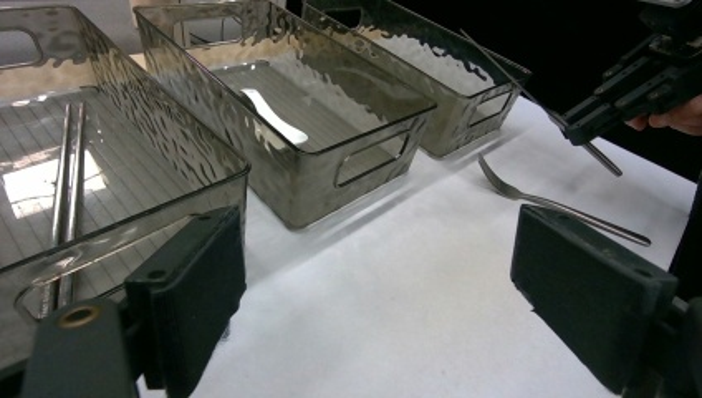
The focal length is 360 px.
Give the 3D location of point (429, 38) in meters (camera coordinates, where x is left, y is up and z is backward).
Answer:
(-0.111, 0.227, -0.507)

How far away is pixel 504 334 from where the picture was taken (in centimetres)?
25.1

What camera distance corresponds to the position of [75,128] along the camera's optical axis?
30.8 cm

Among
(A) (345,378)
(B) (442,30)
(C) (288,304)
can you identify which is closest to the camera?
(A) (345,378)

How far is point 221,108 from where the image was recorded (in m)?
0.28

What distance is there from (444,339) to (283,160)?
0.16 m

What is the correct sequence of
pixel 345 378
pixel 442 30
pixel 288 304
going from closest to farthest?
pixel 345 378 → pixel 288 304 → pixel 442 30

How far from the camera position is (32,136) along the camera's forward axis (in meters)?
0.29

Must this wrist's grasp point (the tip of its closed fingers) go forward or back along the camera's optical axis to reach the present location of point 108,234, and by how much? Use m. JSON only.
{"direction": "forward", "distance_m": 0.046}

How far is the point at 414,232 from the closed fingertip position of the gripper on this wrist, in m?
0.20

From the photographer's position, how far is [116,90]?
0.32 m

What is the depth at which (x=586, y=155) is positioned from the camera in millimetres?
475

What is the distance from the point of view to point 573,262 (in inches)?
2.95

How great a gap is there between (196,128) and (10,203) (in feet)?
0.46

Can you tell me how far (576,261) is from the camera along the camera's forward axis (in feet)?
0.24

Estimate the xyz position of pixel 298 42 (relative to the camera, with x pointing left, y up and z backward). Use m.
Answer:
(0.060, 0.181, -0.414)

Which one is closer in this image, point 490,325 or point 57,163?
point 490,325

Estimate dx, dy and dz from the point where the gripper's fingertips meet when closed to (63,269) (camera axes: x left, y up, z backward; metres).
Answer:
(0.134, -0.023, -0.041)

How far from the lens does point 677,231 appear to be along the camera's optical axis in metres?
0.39

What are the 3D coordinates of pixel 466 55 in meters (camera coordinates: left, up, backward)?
(-0.153, 0.191, -0.477)

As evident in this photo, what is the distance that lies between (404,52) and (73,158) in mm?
444

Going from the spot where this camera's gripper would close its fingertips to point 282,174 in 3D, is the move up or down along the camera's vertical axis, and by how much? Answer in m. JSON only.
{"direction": "up", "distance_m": 0.024}

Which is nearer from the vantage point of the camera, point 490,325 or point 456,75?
point 490,325

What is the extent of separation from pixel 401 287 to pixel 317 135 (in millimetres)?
188

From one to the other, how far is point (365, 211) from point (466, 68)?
0.954 feet

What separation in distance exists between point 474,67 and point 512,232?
25.0 centimetres

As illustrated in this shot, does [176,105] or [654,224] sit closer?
[176,105]
